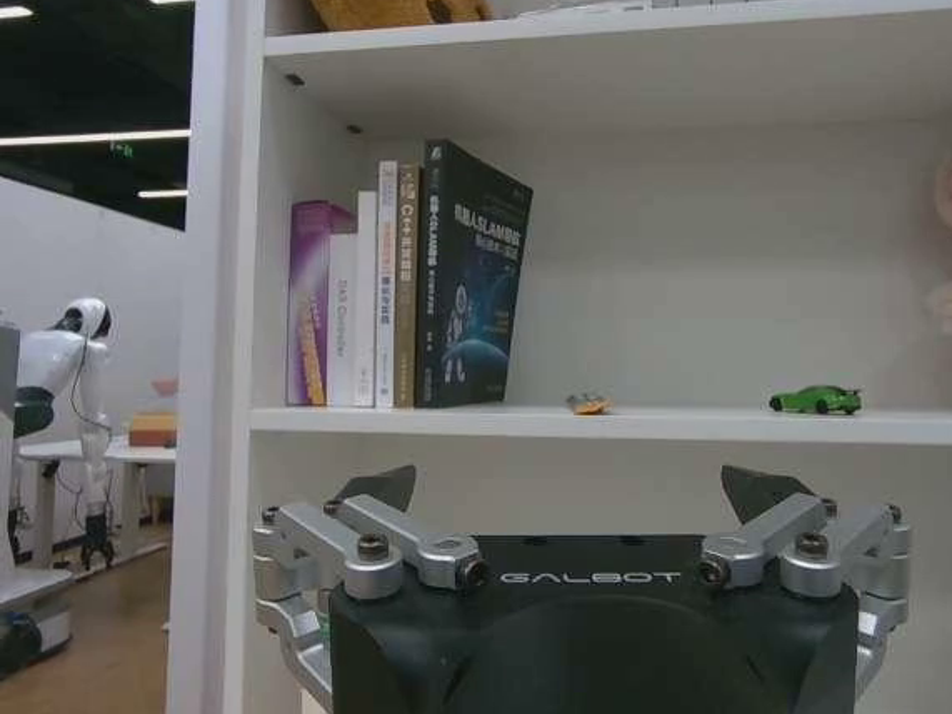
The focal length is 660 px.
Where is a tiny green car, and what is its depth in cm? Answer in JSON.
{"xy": [824, 401], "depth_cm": 55.4}
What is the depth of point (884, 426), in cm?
50.3
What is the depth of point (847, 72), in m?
0.620
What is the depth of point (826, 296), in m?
0.739
